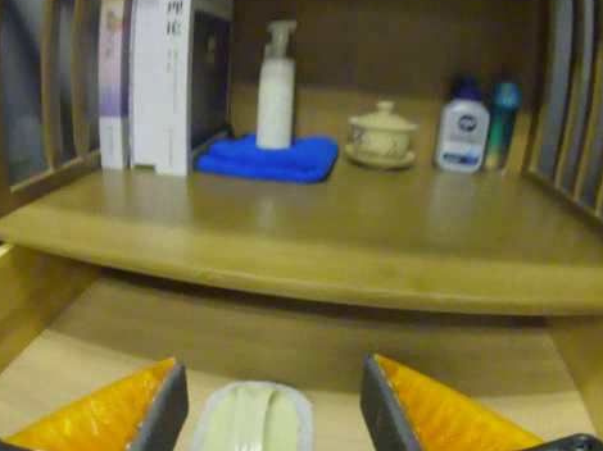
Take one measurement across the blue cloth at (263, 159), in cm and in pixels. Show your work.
Physical size ~ 14.3 cm
Opposite edges: (198, 159), (335, 159)
Size in the image = 335 - 198 = 137 px
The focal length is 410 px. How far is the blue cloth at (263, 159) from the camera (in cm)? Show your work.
Depth = focal length * physical size / size in the image = 410 * 14.3 / 137 = 42.8 cm
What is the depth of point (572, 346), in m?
0.277
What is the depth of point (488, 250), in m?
0.276
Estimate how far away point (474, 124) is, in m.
0.473
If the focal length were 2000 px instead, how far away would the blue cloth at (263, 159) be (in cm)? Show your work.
Depth = focal length * physical size / size in the image = 2000 * 14.3 / 137 = 208.8 cm
